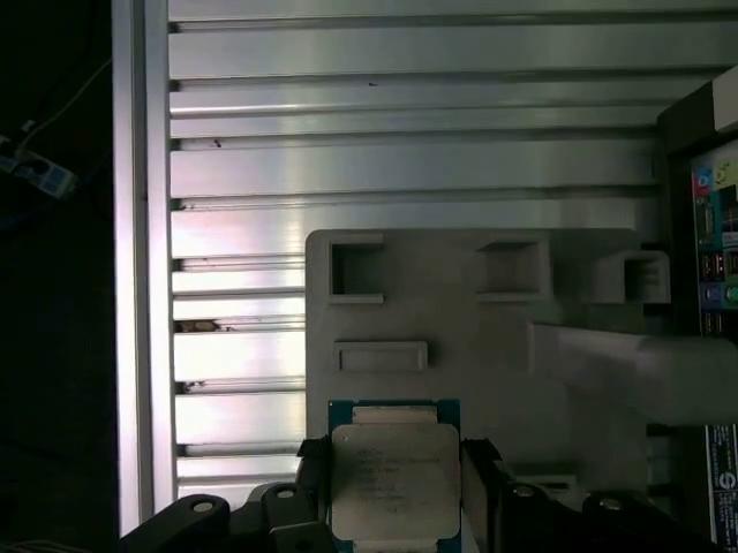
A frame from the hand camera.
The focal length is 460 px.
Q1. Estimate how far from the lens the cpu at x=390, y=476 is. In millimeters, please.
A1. 144 mm, roughly.

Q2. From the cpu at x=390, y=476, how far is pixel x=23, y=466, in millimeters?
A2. Looks like 1319 mm.

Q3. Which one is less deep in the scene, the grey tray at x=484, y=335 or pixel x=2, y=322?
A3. The grey tray at x=484, y=335, I think.

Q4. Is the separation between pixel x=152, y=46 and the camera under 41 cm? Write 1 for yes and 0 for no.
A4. 1

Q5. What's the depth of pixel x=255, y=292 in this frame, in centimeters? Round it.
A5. 30 cm, roughly.

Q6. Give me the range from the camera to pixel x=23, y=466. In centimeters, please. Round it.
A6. The depth is 109 cm.

